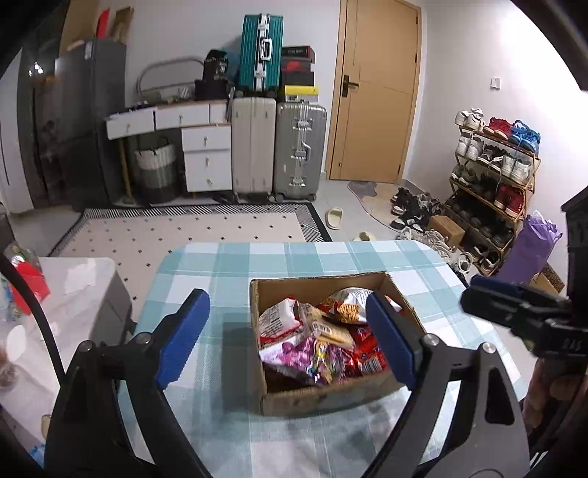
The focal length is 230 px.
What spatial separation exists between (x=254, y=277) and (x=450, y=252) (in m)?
1.898

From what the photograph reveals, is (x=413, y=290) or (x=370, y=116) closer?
(x=413, y=290)

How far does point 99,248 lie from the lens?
127.5 cm

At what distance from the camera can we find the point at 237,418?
10.05 inches

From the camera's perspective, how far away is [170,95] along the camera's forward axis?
1.628 m

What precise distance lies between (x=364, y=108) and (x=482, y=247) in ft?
6.689

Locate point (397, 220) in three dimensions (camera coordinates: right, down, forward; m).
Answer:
(1.061, -0.103, 2.024)

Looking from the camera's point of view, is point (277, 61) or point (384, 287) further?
point (277, 61)

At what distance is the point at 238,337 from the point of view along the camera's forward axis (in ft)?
1.272

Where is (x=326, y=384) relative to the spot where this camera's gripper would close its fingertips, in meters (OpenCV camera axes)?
(0.044, 0.144, 0.086)

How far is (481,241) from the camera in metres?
1.552

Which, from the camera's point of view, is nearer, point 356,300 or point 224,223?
point 356,300

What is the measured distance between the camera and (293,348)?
10.08 inches

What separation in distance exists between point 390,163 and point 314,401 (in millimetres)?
3109

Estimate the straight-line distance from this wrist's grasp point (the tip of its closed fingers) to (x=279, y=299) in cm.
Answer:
24.1

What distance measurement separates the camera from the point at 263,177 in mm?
1885

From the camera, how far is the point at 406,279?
0.561 metres

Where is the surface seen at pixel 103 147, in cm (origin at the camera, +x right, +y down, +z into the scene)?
(-162.5, -72.3, 138.2)

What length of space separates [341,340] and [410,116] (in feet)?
10.296

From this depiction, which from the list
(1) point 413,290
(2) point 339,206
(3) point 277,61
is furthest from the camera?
(2) point 339,206

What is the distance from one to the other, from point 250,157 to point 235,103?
0.471m

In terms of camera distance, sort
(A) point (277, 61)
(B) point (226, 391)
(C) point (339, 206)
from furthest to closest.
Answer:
1. (C) point (339, 206)
2. (A) point (277, 61)
3. (B) point (226, 391)

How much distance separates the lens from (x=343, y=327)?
32.1 cm

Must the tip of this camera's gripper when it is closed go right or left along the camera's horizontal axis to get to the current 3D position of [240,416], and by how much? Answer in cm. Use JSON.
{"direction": "left", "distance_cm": 7.5}

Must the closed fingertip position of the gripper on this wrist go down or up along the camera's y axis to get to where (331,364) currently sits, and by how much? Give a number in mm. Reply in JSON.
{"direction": "down", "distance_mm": 136}

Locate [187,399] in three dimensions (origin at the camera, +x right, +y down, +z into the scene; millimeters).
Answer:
(-166, 277, 267)

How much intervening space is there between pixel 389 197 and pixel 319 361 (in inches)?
100.83
